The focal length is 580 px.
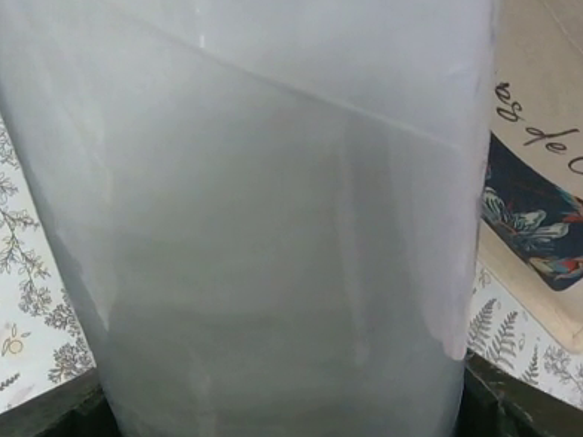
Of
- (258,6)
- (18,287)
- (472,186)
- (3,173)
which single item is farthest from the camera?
(3,173)

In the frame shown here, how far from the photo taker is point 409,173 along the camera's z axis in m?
0.066

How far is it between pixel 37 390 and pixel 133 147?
0.308 m

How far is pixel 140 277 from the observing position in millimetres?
69

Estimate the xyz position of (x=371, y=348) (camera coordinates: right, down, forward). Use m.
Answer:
(0.010, 0.017, 0.074)

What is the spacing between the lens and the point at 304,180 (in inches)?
2.46

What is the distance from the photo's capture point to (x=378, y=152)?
6.4 centimetres

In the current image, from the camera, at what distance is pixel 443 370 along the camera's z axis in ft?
0.286

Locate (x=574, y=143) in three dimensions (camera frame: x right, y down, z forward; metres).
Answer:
(0.128, -0.034, 0.264)

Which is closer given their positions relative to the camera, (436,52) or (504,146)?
(436,52)

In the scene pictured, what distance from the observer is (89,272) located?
73 mm

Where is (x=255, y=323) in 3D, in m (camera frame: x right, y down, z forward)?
(-0.004, 0.013, 0.069)

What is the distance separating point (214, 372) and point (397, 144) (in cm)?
3.6

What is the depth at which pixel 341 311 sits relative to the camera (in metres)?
0.070

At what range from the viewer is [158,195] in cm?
6.3

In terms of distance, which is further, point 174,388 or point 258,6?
point 174,388

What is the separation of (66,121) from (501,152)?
28.1cm

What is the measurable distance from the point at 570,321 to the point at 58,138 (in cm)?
43.5

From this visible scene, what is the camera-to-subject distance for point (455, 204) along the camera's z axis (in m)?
0.074

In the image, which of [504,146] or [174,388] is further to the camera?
[504,146]

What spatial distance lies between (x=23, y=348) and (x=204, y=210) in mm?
311

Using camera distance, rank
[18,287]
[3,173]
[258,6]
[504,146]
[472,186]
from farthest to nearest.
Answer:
[3,173] → [18,287] → [504,146] → [472,186] → [258,6]
